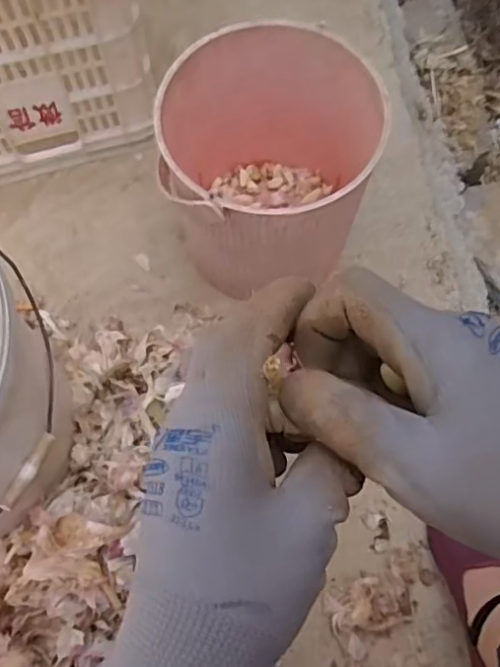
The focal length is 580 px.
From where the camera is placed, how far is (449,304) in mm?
796

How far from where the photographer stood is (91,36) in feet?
2.425

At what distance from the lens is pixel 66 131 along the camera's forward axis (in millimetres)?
858

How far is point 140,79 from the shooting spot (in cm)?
82.9

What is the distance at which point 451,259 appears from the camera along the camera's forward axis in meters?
0.858

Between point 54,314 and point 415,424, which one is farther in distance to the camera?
point 54,314

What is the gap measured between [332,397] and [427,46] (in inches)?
42.26

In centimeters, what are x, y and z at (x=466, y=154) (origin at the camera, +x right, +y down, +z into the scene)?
(38.6, -31.8, 104.9)

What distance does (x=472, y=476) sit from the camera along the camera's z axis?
0.191 meters

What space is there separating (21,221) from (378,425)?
780mm

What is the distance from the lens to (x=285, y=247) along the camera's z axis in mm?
651

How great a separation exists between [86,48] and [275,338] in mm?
685

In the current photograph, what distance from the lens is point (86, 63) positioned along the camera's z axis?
771mm

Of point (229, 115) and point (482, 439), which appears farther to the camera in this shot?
point (229, 115)

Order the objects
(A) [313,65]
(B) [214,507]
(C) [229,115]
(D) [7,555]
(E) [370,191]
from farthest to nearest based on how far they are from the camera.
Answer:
(E) [370,191], (C) [229,115], (A) [313,65], (D) [7,555], (B) [214,507]

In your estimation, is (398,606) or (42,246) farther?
(42,246)

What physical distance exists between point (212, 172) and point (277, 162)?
9.8cm

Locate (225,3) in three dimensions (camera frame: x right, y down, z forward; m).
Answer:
(-0.043, -0.574, 1.035)

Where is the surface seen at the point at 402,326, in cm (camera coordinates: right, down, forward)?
(5.3, -0.3, 20.3)

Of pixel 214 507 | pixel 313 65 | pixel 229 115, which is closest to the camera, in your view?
pixel 214 507

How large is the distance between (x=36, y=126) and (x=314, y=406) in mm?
776

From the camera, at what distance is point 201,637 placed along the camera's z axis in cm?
17.7

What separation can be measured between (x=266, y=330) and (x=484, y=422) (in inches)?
3.17
